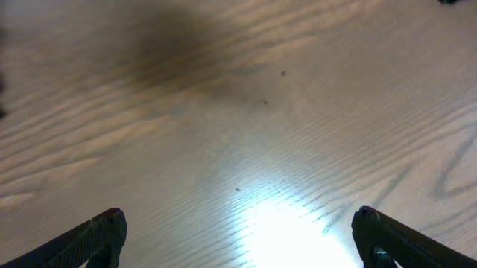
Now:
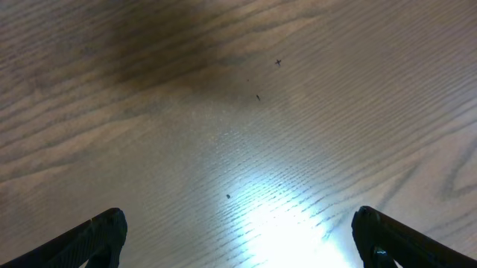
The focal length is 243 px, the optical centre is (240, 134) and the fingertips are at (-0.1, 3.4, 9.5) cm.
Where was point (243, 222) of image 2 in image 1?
[250, 214]
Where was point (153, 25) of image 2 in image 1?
[176, 41]
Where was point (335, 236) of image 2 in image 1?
[333, 230]
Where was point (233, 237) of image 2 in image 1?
[241, 228]
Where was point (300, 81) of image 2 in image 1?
[303, 89]
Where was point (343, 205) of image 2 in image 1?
[342, 202]
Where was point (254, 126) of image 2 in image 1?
[261, 128]
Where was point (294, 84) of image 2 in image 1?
[297, 92]
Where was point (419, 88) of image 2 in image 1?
[409, 98]
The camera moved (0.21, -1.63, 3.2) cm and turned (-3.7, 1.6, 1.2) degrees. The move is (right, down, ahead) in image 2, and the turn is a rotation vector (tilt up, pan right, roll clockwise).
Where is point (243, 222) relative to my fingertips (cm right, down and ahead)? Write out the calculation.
In image 1: (250, 214)
Lens distortion: small
With the camera's turn undone = (250, 214) rotated by (3.7, -1.6, -1.2) degrees = (245, 197)
Disparity in y = 197 - 222 = -25 px
Pixels from centre = 197 - 134 = 63 px
Depth = (focal length × move down - pixels from centre × move ahead) / disparity = (243 × (-1.63) - 63 × 3.2) / (-25) = (-396.09 - 201.6) / (-25) = -597.69 / (-25) = 23.9 cm
Right of the camera = (x - centre x) × depth / focal length = (243 - 240) × 23.9 / 243 = 0.3 cm
Down from the camera = (y - centre y) × depth / focal length = (222 - 134) × 23.9 / 243 = 8.7 cm
From the fingertips = (right, down, depth) - fingertips = (0.3, 8.7, 23.9) - (-0.1, 3.4, 9.5) = (0.4, 5.3, 14.4) cm
Is that point where the fingertips would close? no
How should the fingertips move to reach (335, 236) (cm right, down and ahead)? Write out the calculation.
In image 1: (333, 230)
Lens distortion: small
With the camera's turn undone = (333, 230) rotated by (3.7, -1.6, -1.2) degrees = (325, 210)
Disparity in y = 210 - 236 = -26 px
Pixels from centre = 210 - 134 = 76 px
Depth = (focal length × move down - pixels from centre × move ahead) / disparity = (243 × (-1.63) - 76 × 3.2) / (-26) = (-396.09 - 243.2) / (-26) = -639.29 / (-26) = 24.6 cm
Right of the camera = (x - centre x) × depth / focal length = (335 - 240) × 24.6 / 243 = 9.6 cm
Down from the camera = (y - centre y) × depth / focal length = (236 - 134) × 24.6 / 243 = 10.3 cm
From the fingertips = (right, down, depth) - fingertips = (9.6, 10.3, 24.6) - (-0.1, 3.4, 9.5) = (9.7, 6.9, 15.1) cm
Is that point where the fingertips would close? no
